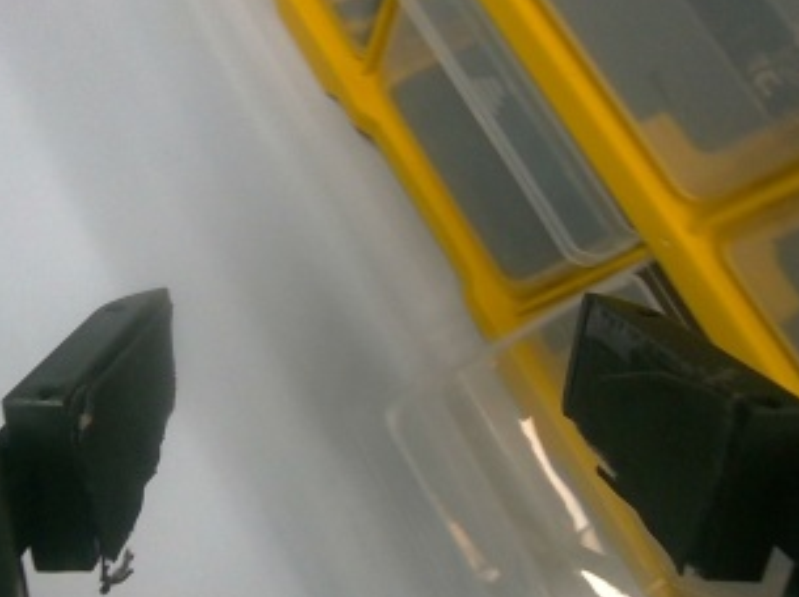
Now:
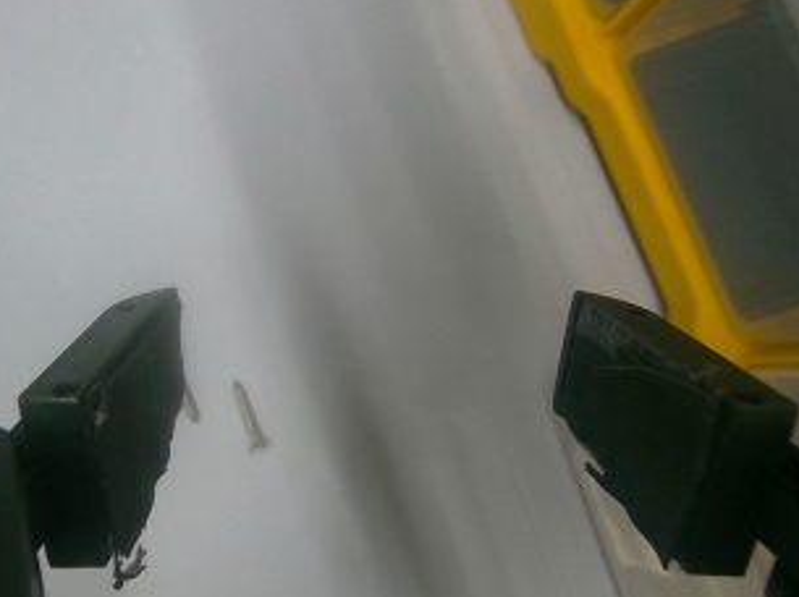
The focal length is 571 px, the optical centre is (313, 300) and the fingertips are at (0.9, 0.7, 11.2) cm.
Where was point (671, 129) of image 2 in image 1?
[425, 140]
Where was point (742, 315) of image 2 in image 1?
[507, 277]
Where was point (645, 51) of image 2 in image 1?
[393, 84]
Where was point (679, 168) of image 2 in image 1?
[439, 170]
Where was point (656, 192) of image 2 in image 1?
[427, 191]
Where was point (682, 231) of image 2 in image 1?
[452, 219]
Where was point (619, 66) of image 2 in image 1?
[383, 96]
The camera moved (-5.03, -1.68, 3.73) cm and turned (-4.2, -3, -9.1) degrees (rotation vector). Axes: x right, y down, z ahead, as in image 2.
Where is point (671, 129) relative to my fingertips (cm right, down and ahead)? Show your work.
Same point in image 1: (425, 140)
Lens distortion: small
With the camera's turn undone = (425, 140) rotated by (4.2, 3, 9.1) degrees = (488, 115)
Shift in x = 488 − 671 = -183 px
Pixels from centre = 488 − 313 = 175 px
Depth = (focal length × move right − pixels from centre × move ahead) / shift = (571 × (-5.03) − 175 × 3.73) / (-183) = (-2872.13 − 652.75) / (-183) = -3524.88 / (-183) = 19.3 cm
Right of the camera ≈ 12.3 cm
Down from the camera ≈ -5.8 cm
From the fingertips = (right, down, depth) − fingertips = (12.3, -5.8, 19.3) − (0.9, 0.7, 11.2) = (11.4, -6.5, 8.1) cm
Between the fingers? no
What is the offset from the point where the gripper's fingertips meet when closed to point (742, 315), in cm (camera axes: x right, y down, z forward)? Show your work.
Same point in image 1: (507, 277)
Lens distortion: small
With the camera's turn undone = (507, 277) rotated by (4.2, 3, 9.1) degrees = (546, 268)
Shift in x = 546 − 742 = -196 px
Pixels from centre = 546 − 313 = 233 px
Depth = (focal length × move right − pixels from centre × move ahead) / shift = (571 × (-5.03) − 233 × 3.73) / (-196) = (-2872.13 − 869.09) / (-196) = -3741.22 / (-196) = 19.1 cm
Right of the camera = (x − centre x) × depth / focal length = (742 − 313) × 19.1 / 571 = 14.4 cm
Down from the camera = (y − centre y) × depth / focal length = (315 − 300) × 19.1 / 571 = 0.5 cm
From the fingertips = (right, down, depth) − fingertips = (14.4, 0.5, 19.1) − (0.9, 0.7, 11.2) = (13.5, -0.2, 7.9) cm
Between the fingers? no
